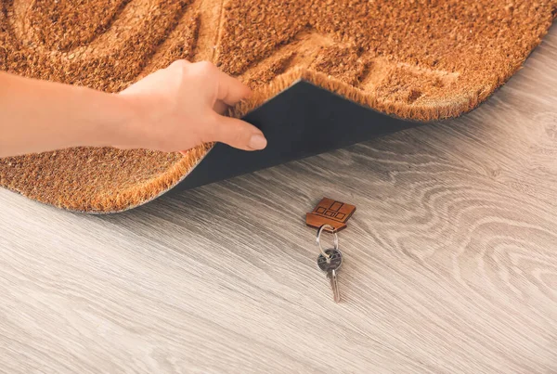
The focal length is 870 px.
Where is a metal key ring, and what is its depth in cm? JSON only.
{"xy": [334, 238], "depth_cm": 83.1}
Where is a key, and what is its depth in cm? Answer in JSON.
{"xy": [331, 269], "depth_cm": 81.1}
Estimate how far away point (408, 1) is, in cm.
90.3
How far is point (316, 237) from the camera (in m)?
0.835
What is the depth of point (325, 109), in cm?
76.2
